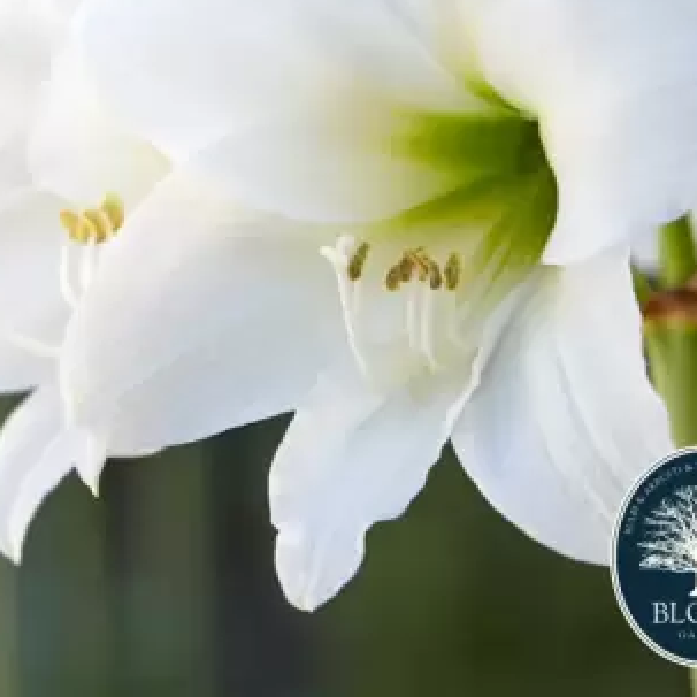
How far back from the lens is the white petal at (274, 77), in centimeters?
47 centimeters

